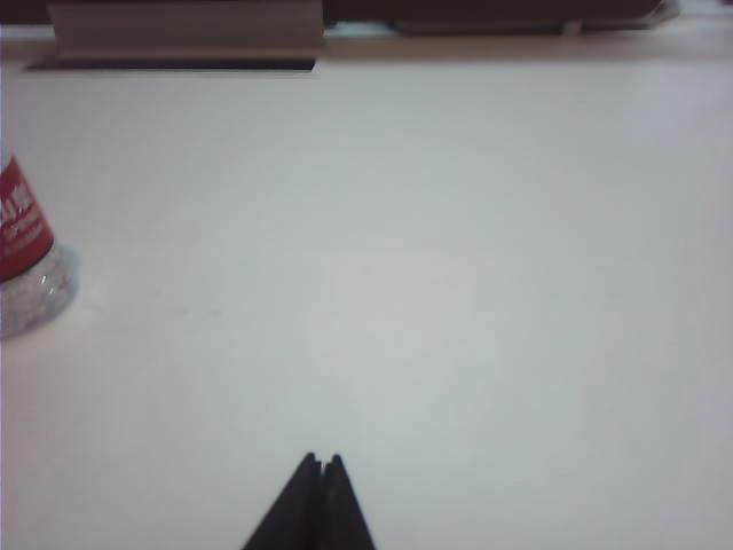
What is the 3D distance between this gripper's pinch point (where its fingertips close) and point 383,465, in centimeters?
13.9

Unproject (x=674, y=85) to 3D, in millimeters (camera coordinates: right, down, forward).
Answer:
(324, -202, 563)

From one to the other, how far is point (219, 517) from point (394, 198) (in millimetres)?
255

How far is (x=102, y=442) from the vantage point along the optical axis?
0.782ft

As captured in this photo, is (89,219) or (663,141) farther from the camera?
(663,141)

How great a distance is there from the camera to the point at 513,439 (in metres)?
0.235

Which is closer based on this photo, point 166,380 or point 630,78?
point 166,380

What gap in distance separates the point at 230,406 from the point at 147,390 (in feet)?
0.149

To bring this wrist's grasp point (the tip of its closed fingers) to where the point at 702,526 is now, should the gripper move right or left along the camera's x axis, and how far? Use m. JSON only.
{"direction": "right", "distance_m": 0.137}

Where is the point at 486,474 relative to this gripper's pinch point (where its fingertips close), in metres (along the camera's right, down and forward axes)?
(0.057, 0.048, 0.126)

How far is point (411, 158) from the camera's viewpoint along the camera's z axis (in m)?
0.448

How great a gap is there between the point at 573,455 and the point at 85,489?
20.9 centimetres

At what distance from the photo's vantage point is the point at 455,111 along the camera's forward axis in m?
0.523

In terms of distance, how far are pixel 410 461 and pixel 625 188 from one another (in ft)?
0.941

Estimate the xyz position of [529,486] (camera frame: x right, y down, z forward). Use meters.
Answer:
(0.065, 0.089, 0.217)

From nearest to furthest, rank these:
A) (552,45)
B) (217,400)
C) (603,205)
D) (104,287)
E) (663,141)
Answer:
1. (217,400)
2. (104,287)
3. (603,205)
4. (663,141)
5. (552,45)

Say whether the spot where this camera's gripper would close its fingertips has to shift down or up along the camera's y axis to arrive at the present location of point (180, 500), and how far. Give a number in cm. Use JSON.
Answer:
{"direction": "down", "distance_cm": 5.7}

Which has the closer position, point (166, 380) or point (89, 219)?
point (166, 380)

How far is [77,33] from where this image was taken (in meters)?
0.705

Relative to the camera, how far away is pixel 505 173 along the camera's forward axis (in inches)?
16.67

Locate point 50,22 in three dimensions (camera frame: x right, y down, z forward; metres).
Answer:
(-0.448, -0.349, 0.723)

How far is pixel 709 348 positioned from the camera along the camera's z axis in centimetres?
27.3

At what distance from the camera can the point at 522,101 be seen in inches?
21.25

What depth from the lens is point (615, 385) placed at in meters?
0.256

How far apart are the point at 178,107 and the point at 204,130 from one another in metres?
0.073

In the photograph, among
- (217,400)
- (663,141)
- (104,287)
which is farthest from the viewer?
(663,141)

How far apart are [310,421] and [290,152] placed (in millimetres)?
283
